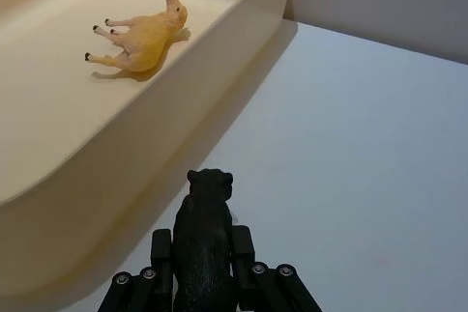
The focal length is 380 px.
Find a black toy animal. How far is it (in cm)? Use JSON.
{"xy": [203, 214], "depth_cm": 16.2}
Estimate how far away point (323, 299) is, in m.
0.187
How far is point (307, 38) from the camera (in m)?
0.340
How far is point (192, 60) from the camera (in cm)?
19.7
